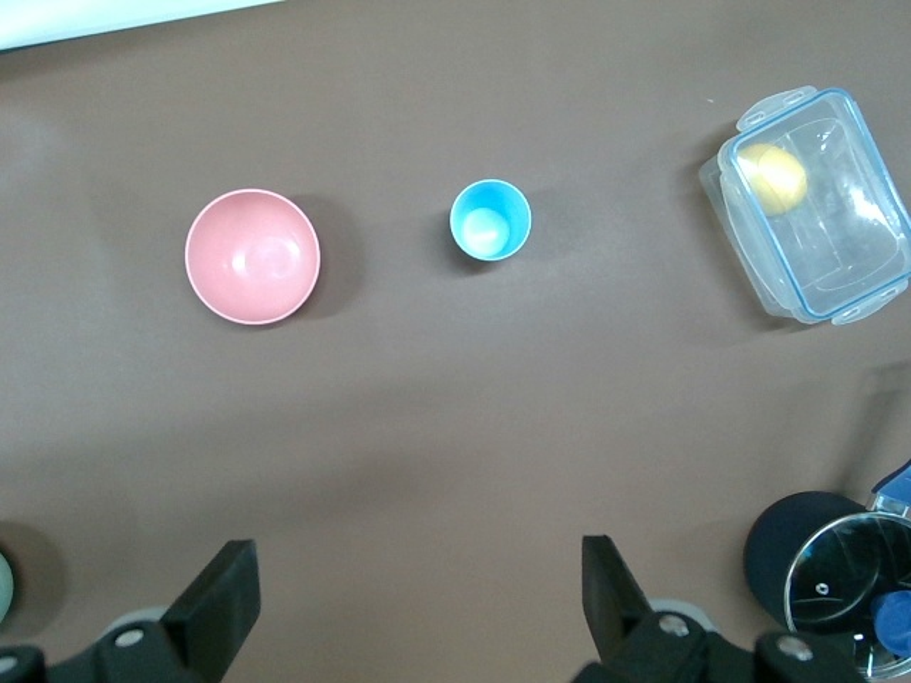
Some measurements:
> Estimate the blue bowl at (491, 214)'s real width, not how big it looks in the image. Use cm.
8.1 centimeters
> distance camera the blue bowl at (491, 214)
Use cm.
59.0 centimeters
